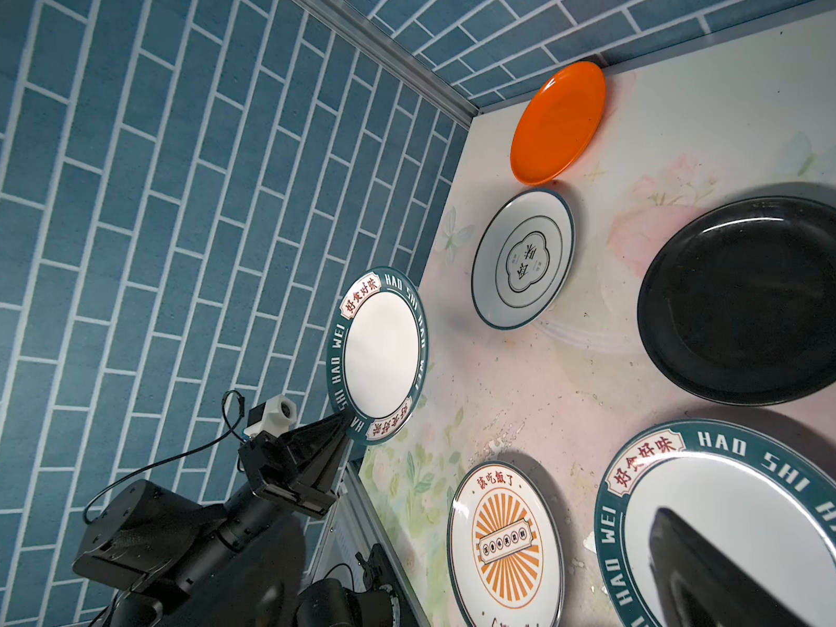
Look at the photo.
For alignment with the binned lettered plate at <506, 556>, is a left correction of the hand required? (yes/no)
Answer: no
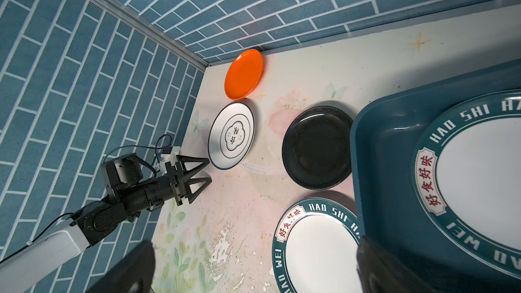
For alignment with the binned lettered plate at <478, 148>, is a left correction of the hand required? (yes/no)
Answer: no
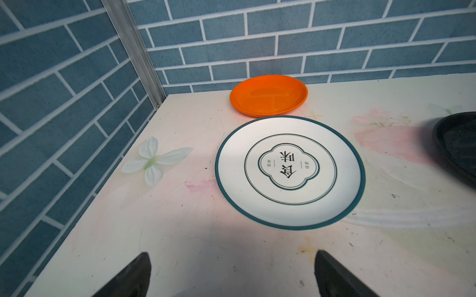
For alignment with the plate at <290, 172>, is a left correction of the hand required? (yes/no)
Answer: no
